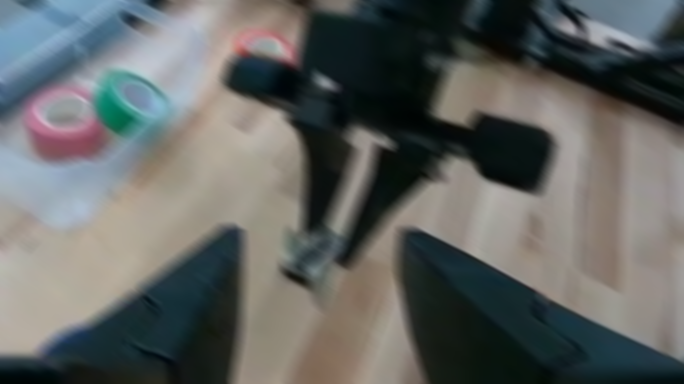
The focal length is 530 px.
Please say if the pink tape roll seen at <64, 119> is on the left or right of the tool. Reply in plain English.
Left, that's it.
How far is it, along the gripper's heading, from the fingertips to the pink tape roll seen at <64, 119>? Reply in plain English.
Looks like 35.0 centimeters.
